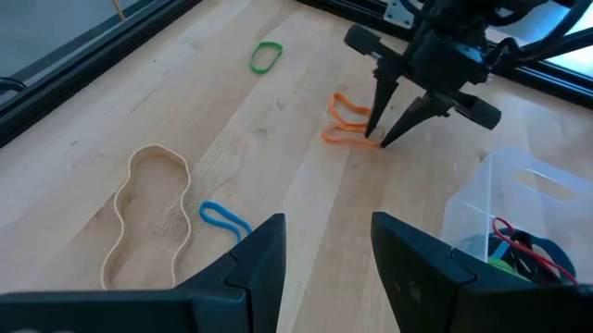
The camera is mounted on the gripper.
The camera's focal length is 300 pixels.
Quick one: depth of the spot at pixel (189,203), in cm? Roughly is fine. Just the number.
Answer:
28
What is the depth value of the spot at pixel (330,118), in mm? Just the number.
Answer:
374
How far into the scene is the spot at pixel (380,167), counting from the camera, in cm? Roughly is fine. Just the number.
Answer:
34
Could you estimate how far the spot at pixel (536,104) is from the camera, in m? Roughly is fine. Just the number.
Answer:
0.48
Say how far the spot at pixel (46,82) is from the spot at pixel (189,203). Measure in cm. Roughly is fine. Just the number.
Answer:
20
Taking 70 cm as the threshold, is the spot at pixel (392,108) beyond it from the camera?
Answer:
no
